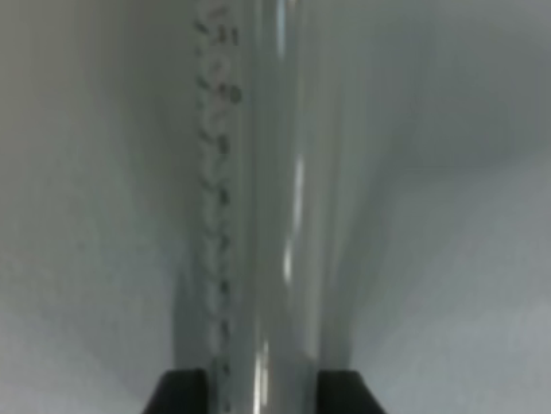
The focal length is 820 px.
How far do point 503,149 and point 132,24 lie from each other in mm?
50

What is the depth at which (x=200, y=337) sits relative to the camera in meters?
0.123

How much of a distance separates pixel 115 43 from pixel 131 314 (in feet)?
0.133

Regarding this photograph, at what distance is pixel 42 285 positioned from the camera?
0.119m

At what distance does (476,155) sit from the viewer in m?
0.110

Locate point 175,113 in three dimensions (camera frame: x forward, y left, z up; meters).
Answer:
(0.109, 0.013, 0.012)

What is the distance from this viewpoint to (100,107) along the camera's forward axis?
108 mm

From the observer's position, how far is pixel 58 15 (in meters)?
0.103

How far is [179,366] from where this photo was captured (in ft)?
0.410

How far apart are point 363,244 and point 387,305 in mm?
10

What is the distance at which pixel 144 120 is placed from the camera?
10.9 cm

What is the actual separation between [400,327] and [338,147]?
0.029m

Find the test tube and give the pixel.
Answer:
[257, 233]

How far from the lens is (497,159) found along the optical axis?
0.361ft

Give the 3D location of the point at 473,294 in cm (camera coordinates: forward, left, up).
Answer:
(11.8, -2.8, -1.2)
